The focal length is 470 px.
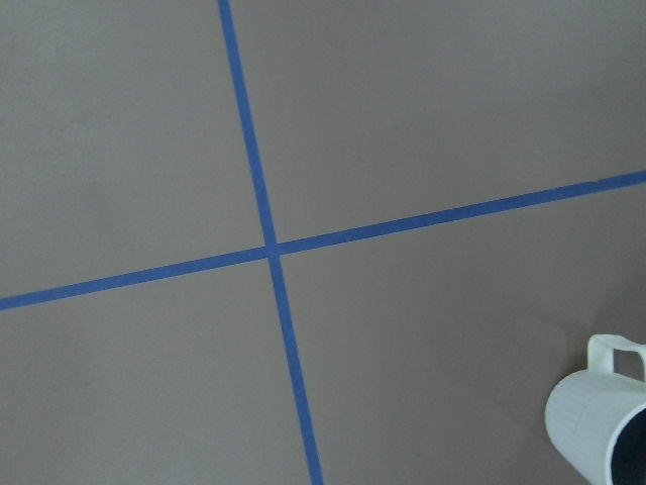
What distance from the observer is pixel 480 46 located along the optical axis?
38.4cm

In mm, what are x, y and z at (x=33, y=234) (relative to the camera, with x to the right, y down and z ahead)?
(-245, -9, 397)

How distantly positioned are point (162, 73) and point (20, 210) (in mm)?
168

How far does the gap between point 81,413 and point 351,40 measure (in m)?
0.381

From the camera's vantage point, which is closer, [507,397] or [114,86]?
[507,397]

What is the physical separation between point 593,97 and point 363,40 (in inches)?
7.50

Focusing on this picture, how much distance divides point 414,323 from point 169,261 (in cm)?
20.7

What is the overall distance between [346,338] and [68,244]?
0.808ft

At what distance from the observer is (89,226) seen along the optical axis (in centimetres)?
39.4

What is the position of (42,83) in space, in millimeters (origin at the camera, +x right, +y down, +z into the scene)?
(-242, -140, 403)

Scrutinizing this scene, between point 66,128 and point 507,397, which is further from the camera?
point 66,128

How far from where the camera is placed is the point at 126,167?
1.296 ft

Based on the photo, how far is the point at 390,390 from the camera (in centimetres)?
37.3

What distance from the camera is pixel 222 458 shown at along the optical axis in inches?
14.87

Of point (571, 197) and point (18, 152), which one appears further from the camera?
point (18, 152)

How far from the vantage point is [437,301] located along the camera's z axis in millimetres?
375

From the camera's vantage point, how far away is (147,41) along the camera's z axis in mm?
400

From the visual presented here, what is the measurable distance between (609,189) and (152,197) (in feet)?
1.213

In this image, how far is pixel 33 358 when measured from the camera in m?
0.391

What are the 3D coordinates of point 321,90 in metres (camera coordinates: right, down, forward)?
(-0.002, -0.128, 0.389)

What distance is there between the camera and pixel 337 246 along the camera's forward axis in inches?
15.02
